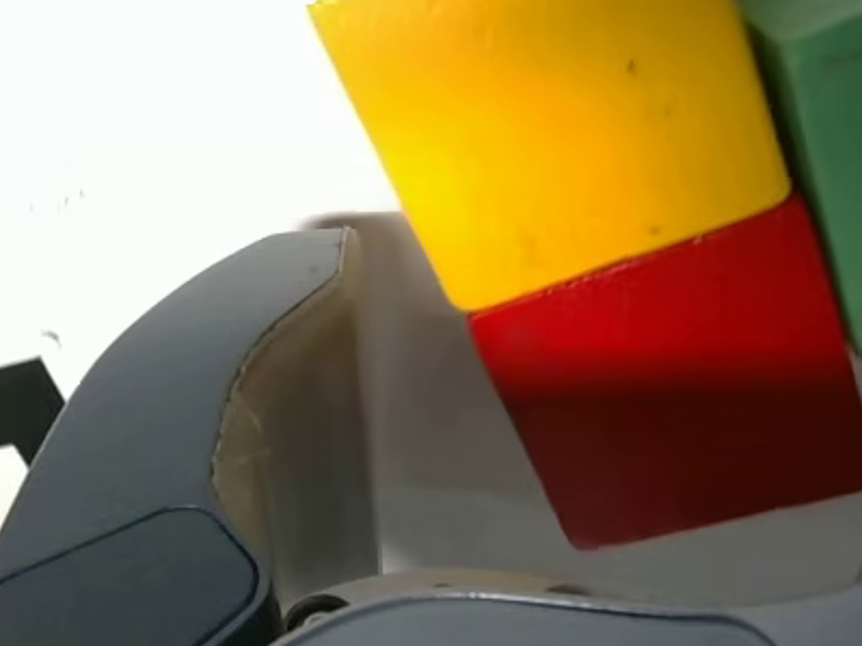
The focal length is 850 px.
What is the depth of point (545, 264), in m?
0.101
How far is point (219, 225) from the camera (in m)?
0.150
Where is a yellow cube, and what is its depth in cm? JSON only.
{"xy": [545, 68], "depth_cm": 9.1}
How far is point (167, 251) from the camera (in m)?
0.154
